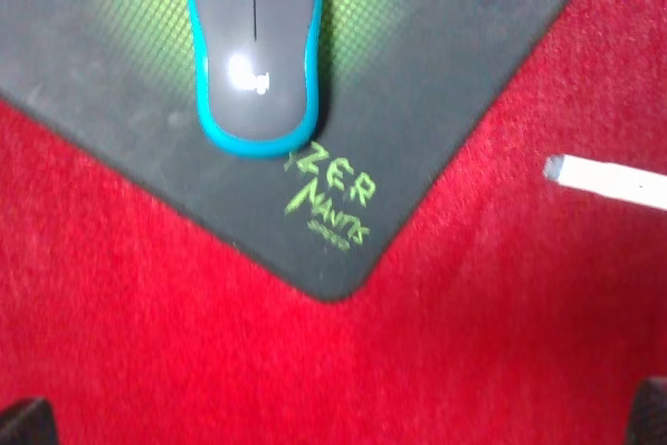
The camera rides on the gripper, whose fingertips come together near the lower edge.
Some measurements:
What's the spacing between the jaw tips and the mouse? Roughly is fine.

21cm.

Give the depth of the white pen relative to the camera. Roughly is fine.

34cm.

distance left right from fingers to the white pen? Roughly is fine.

15cm right.

